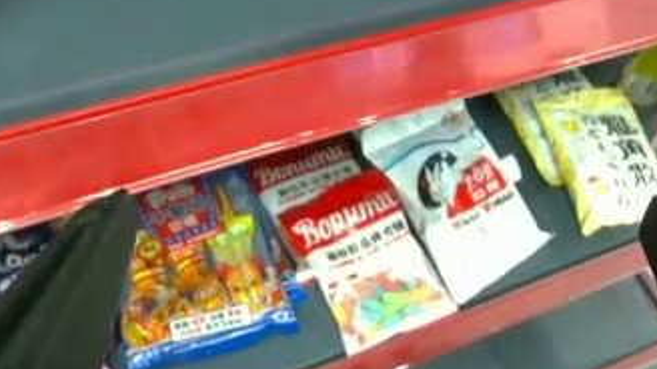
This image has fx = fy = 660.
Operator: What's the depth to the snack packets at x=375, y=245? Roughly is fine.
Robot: The z-distance from the camera to the snack packets at x=375, y=245 is 66 cm.
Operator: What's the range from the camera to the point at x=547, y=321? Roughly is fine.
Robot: The point at x=547, y=321 has a depth from the camera of 109 cm.
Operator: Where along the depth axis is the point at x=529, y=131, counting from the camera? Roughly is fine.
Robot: In camera coordinates, the point at x=529, y=131 has a depth of 79 cm.
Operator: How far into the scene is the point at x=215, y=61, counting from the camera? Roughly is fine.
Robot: The distance between the lens and the point at x=215, y=61 is 28 cm.
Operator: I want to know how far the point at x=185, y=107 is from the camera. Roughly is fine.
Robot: Measured from the camera, the point at x=185, y=107 is 27 cm away.
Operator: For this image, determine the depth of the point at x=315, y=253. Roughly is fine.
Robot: The range from the camera to the point at x=315, y=253 is 65 cm.
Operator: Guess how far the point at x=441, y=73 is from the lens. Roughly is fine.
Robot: Relative to the camera, the point at x=441, y=73 sits at a depth of 31 cm.
